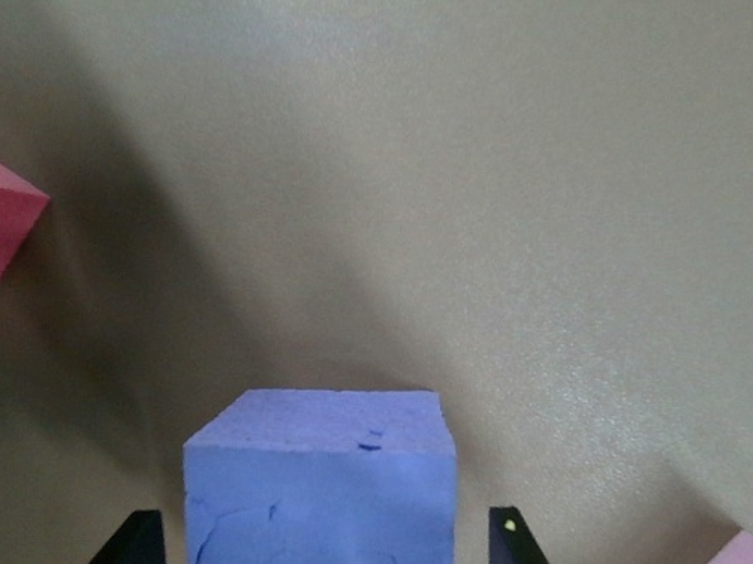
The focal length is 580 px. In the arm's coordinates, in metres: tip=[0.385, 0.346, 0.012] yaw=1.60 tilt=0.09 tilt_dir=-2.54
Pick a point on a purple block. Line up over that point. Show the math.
Purple block: pixel (321, 546)
Spot straight below the gripper: (327, 519)
Gap right in the image: about 0.003 m
Gap up in the image: about 0.012 m (measured in the arm's xy plane; from this camera angle, the point appears below the landing spot)
Image right, in the arm's axes = (cos(yaw), sin(yaw)) = (cos(1.60), sin(1.60)) = (-0.029, 1.000)
Image up, in the arm's axes = (-sin(yaw), cos(yaw)) = (-1.000, -0.029)
Move = gap right * image right + gap up * image up = 0.003 * (-0.029, 1.000) + 0.012 * (-1.000, -0.029) = (-0.012, 0.003) m
Target = tip + move = (0.385, 0.346) + (-0.012, 0.003) = (0.373, 0.349) m
Length of the move = sqrt((-0.012)^2 + 0.003^2) = 0.012 m
Lined up already (within 0.02 m)? 0.012 < 0.02, so yes
